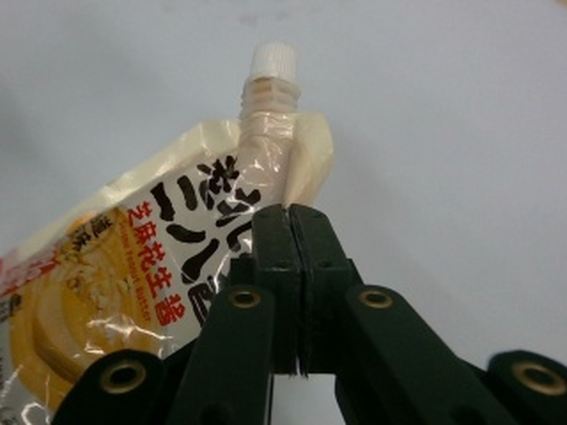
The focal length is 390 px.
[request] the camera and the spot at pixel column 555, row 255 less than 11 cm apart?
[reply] No
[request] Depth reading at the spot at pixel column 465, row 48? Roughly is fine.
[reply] 23 cm
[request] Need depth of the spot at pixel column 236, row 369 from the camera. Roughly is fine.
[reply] 5 cm
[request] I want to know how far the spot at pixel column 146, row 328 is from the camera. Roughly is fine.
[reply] 9 cm
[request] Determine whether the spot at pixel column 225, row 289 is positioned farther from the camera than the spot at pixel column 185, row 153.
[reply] No
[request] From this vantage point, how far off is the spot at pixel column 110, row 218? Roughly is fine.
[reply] 11 cm
